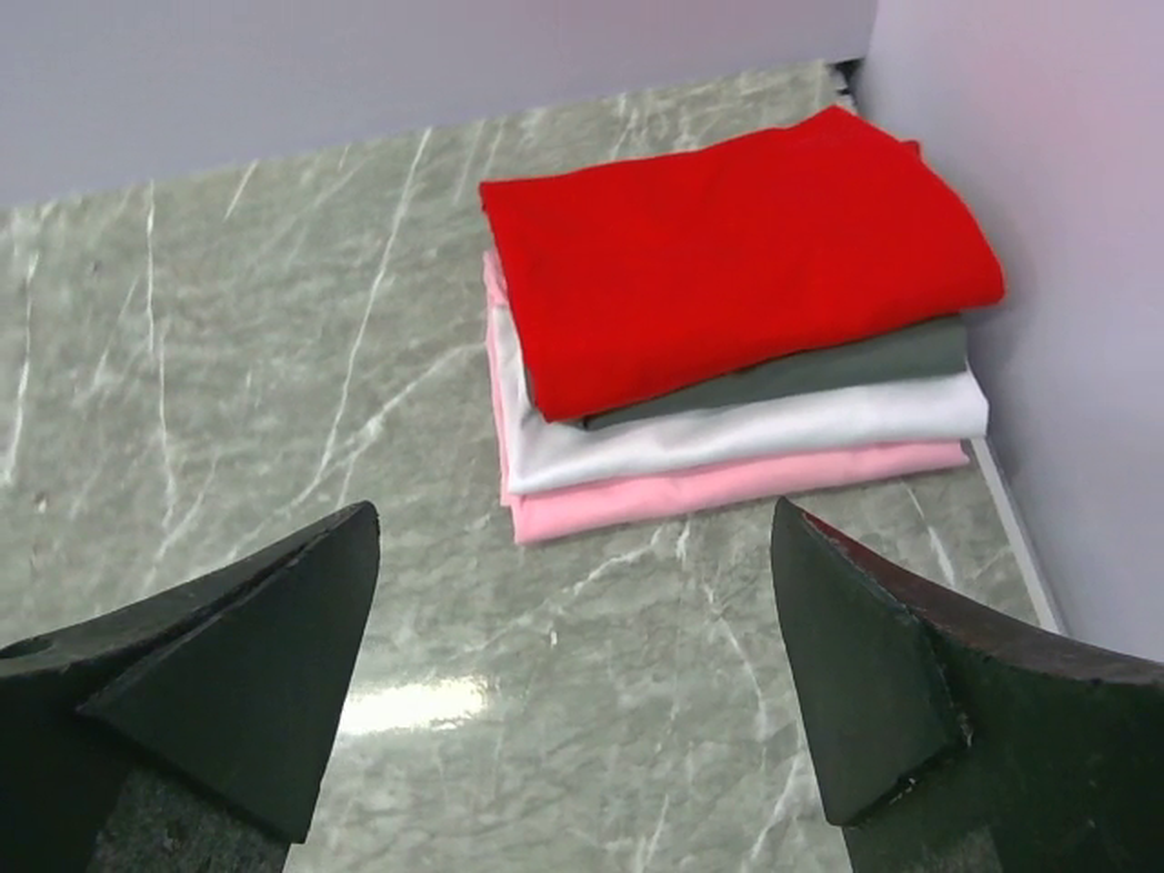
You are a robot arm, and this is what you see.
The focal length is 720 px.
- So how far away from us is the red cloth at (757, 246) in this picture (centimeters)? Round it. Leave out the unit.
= 40
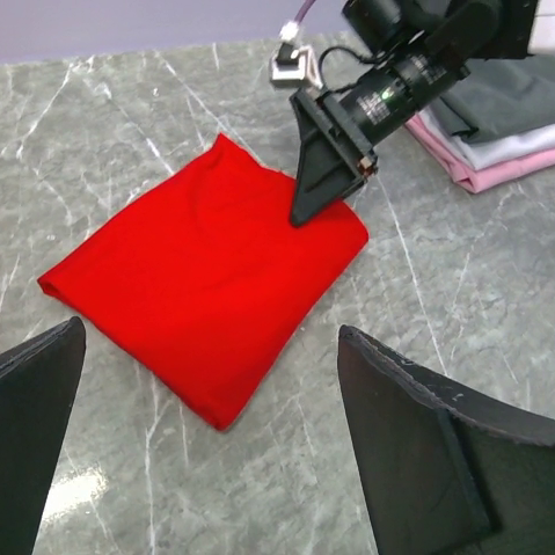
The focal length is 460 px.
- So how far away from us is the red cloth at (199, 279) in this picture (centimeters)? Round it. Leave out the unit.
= 42
